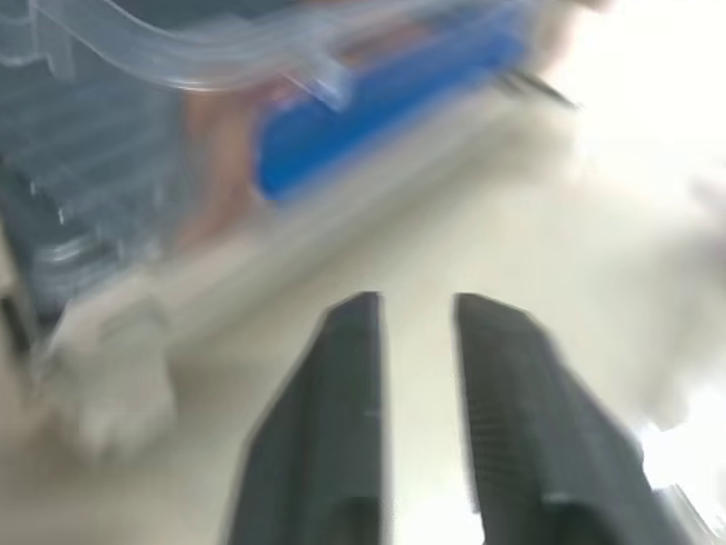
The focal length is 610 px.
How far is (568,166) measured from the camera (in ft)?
0.937

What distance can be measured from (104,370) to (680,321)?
0.620ft

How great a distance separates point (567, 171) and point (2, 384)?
24.0cm

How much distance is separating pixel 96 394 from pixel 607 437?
0.113m

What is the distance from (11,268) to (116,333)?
25 mm

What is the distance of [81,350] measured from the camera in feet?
0.433

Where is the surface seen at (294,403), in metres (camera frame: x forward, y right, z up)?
(0.073, -0.008, -0.016)

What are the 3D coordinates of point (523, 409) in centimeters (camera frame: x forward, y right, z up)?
(6.7, 1.8, -1.5)

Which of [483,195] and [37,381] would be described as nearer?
[37,381]

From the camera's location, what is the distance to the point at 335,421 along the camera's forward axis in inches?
2.65

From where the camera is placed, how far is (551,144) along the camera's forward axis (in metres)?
0.297

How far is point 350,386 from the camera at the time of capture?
0.072 m

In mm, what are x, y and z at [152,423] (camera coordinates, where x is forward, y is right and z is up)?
(149, -51, -37)

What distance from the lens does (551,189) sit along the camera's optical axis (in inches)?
10.59

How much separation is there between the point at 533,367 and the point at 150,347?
0.332 feet

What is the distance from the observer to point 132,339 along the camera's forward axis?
14.0cm

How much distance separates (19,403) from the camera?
0.460ft

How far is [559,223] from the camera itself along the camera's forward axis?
0.251m
